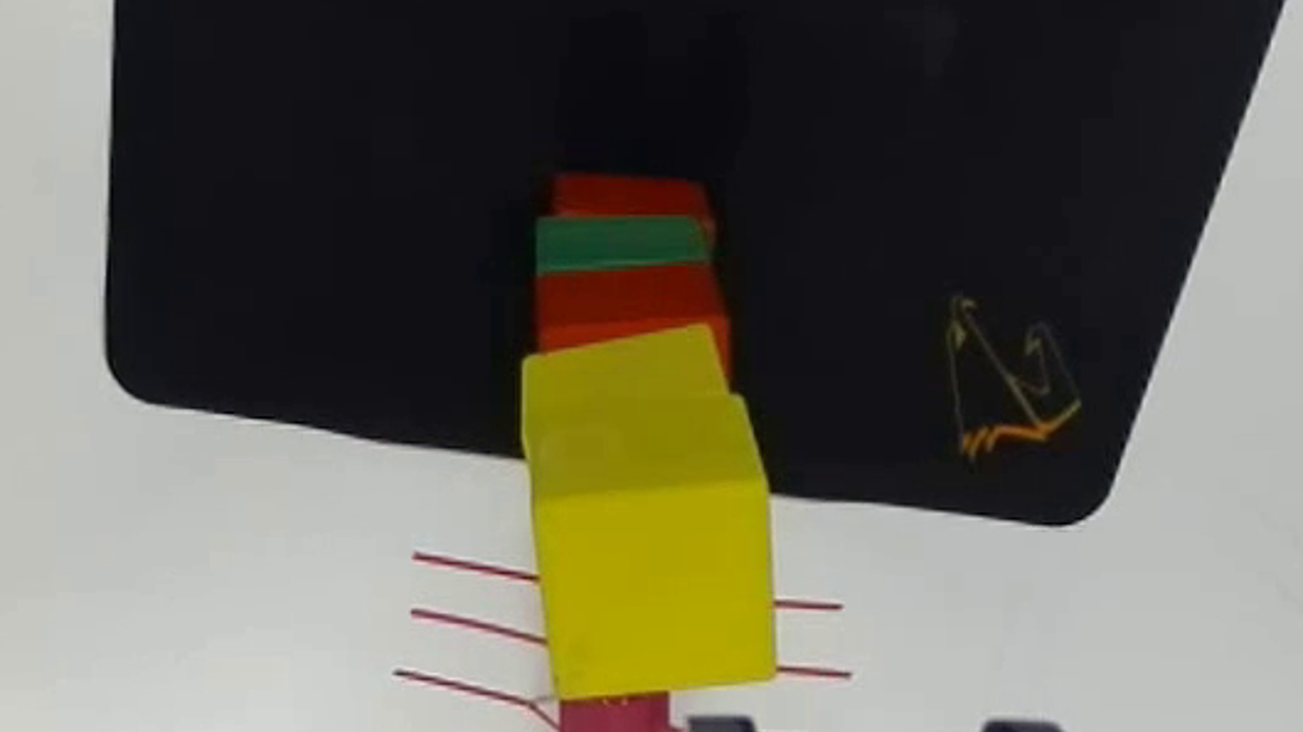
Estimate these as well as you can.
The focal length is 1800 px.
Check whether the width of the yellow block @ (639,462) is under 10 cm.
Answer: yes
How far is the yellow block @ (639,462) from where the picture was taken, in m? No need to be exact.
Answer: 0.36
